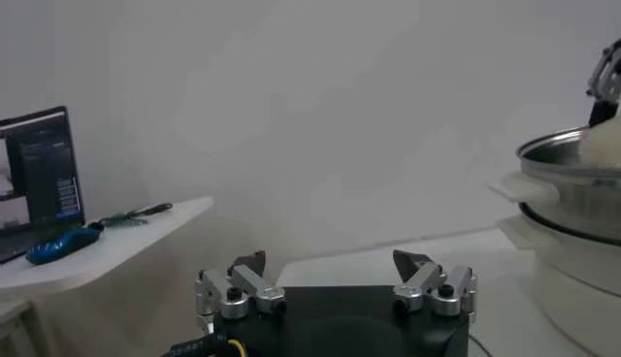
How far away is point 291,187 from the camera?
29.44 inches

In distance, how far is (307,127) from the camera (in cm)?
71.5

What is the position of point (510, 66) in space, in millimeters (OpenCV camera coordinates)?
(398, -232, 636)

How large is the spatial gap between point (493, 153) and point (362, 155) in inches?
10.88

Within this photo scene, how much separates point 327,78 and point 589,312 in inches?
22.44

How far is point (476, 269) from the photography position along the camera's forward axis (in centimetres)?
55.9

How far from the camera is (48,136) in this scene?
2.149ft

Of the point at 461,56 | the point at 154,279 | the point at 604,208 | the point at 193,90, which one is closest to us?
the point at 604,208

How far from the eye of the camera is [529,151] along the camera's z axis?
0.423m

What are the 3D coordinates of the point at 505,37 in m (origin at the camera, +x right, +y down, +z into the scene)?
(0.381, -0.286, 0.628)

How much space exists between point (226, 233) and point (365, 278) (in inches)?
14.57

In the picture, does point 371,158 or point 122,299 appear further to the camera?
point 122,299

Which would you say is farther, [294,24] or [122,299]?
[122,299]

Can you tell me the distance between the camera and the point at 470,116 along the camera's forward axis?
26.19 inches

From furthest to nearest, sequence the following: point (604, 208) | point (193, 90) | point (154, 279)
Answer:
point (154, 279) → point (193, 90) → point (604, 208)

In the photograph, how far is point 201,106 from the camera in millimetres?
739

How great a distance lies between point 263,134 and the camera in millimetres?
732

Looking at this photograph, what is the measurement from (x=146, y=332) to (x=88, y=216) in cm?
36.0

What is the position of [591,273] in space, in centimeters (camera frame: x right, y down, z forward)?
(28.2, 9.3, 32.0)

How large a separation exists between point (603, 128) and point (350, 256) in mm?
495

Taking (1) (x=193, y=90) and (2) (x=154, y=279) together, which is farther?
(2) (x=154, y=279)

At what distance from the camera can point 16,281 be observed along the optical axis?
0.387 metres

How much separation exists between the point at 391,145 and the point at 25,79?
0.913m
